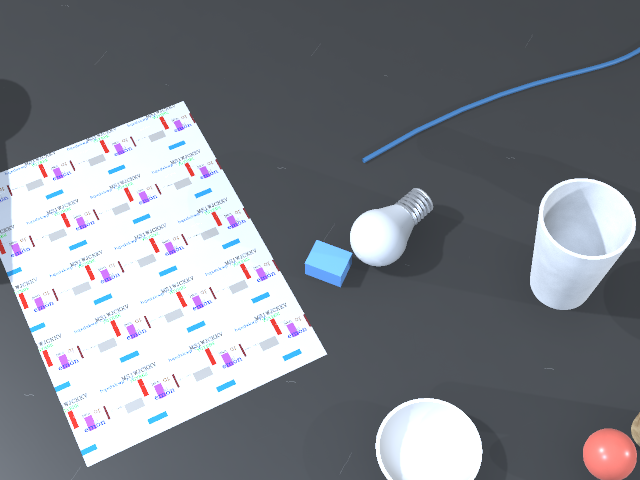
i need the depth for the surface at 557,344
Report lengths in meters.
0.869 meters.

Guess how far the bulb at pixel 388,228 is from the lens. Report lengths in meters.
0.871 meters.

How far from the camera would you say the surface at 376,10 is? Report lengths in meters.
1.060 meters.

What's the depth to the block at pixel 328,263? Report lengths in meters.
0.887 meters.

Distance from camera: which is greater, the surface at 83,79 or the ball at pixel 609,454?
The surface at 83,79.

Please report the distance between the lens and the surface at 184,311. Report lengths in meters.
0.884 meters.

